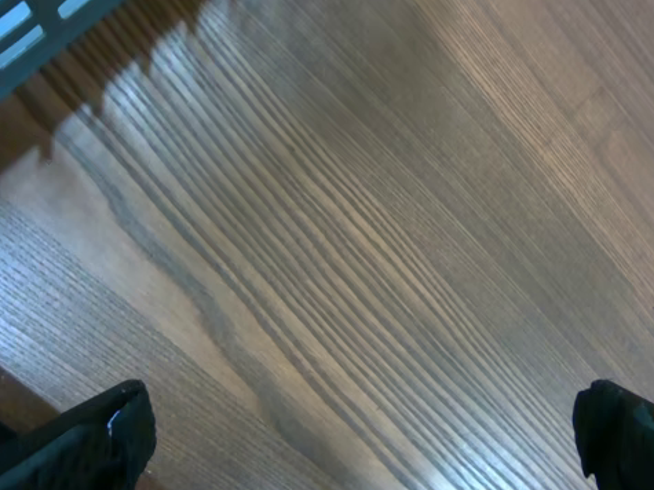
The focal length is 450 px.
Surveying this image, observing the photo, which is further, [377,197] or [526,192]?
[526,192]

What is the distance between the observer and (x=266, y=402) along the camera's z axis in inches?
10.95

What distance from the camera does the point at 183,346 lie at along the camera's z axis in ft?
0.882

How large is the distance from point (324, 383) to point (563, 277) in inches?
8.03

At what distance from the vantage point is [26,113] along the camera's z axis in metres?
0.256

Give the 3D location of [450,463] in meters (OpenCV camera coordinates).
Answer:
(0.087, 0.154, 0.305)

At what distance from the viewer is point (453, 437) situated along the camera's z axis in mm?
307

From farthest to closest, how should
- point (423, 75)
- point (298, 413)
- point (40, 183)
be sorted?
point (423, 75), point (298, 413), point (40, 183)

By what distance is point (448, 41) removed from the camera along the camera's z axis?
32.0 centimetres

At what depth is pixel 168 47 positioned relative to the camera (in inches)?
10.80

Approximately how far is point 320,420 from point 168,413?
0.090 metres

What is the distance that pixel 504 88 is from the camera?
329mm

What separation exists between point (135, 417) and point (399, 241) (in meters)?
0.231

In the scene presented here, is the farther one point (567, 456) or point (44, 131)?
point (567, 456)

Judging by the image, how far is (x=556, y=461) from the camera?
1.072ft

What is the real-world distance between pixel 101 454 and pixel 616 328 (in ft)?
1.262

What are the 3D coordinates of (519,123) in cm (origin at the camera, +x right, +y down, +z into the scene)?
(14.9, -9.4, 33.2)

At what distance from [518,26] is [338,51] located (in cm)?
15.2

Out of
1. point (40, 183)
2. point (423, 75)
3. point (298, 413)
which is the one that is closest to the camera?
point (40, 183)

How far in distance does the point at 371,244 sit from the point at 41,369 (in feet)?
0.653

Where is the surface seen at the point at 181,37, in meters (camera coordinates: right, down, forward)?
(-0.087, -0.124, 0.276)

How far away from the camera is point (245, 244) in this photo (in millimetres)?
280

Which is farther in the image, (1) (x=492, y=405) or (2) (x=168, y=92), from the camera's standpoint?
(1) (x=492, y=405)
